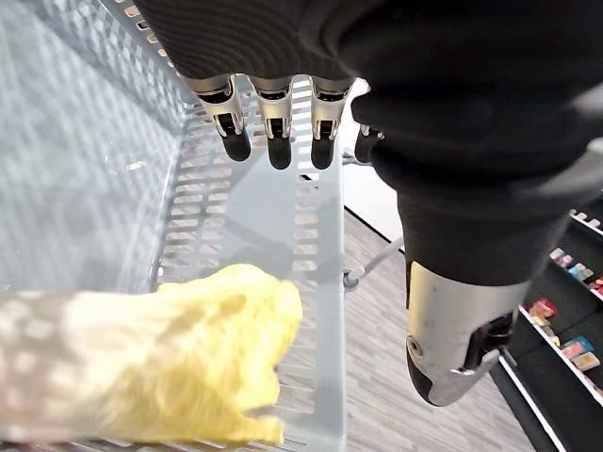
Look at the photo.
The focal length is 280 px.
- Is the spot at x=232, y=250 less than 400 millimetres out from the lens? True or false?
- true
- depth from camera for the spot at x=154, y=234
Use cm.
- 30 centimetres.
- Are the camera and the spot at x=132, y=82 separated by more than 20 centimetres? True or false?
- true
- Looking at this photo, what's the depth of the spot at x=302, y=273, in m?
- Maybe 0.26 metres.
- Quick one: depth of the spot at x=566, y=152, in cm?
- I'd say 7 centimetres.
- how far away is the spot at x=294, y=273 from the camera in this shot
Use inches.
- Roughly 10 inches.
